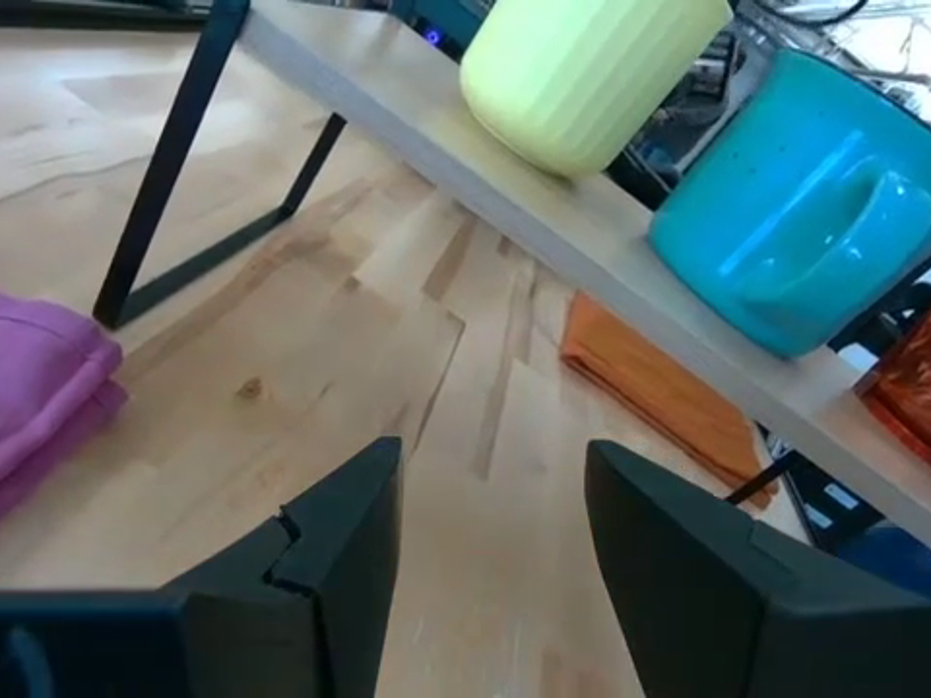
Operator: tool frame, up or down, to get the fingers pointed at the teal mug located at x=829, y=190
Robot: up
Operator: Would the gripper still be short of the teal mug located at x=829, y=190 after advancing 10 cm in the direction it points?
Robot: Yes
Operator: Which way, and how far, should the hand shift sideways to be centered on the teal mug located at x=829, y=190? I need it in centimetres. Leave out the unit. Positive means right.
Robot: 16.3
